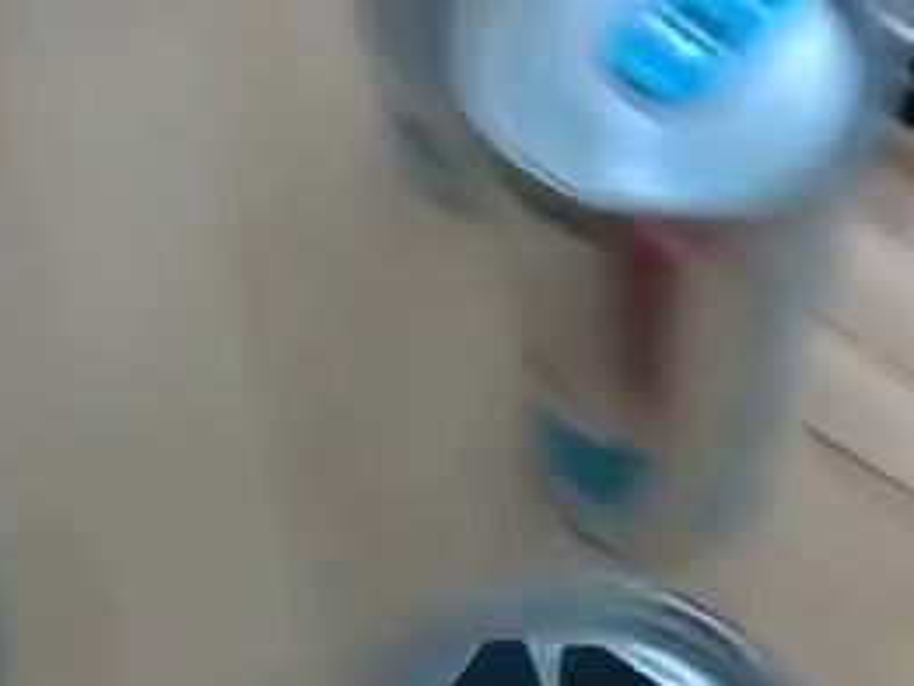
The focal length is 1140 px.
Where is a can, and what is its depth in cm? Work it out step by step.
Pixel: (670, 43)
Opposite edges: (504, 253), (857, 176)
Span in pixels = sqrt((857 - 504)^2 + (253 - 176)^2) = 361 px
True span ≈ 4.5 cm
Depth = focal length * true span / span in pixels = 1140 * 4.5 / 361 = 14.2 cm
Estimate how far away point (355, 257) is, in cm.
29.5
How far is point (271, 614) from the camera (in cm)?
26.4
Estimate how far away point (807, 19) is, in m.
0.140
